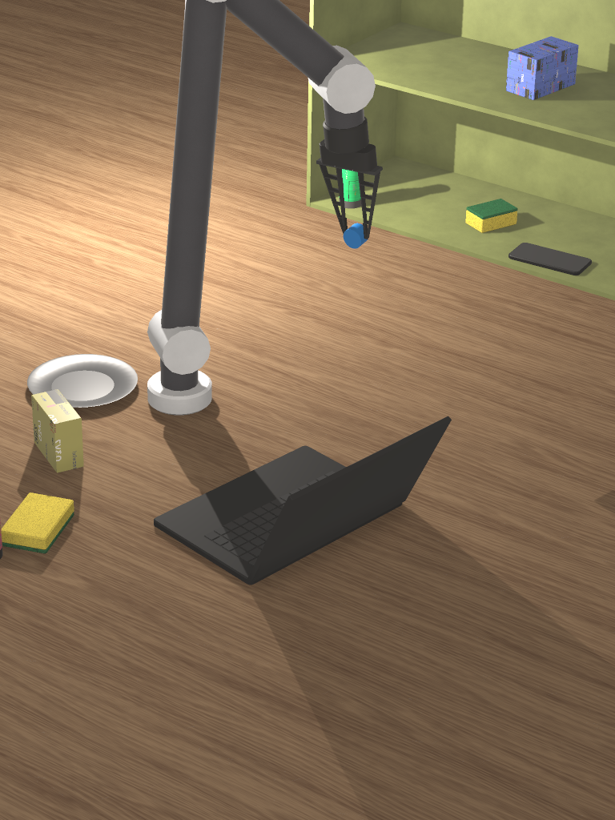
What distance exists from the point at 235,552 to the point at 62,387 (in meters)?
0.58

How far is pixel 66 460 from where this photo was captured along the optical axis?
3.01 metres

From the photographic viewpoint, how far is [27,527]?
2835 mm

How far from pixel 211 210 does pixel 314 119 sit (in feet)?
0.89

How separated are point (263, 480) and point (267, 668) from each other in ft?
1.49

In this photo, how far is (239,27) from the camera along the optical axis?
4832mm

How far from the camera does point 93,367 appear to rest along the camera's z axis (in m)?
3.30

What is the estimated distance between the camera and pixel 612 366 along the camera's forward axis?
3.34 m

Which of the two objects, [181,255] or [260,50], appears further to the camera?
[260,50]

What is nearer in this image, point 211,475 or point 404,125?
point 211,475

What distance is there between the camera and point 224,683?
2.57 meters

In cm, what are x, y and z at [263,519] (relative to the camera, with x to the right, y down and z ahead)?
(-6.4, 16.1, 289.1)

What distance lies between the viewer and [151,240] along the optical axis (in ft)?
12.31

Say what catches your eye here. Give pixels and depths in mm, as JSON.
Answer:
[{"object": "box", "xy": [58, 431], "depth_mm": 2980}, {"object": "plate", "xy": [84, 379], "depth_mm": 3266}]

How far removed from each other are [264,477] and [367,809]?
0.75 metres

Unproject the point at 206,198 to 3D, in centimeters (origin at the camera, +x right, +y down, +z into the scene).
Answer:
(-15.7, -32.7, 302.8)

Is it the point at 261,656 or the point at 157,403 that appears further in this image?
the point at 157,403

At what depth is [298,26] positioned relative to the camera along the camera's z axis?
2.94 m
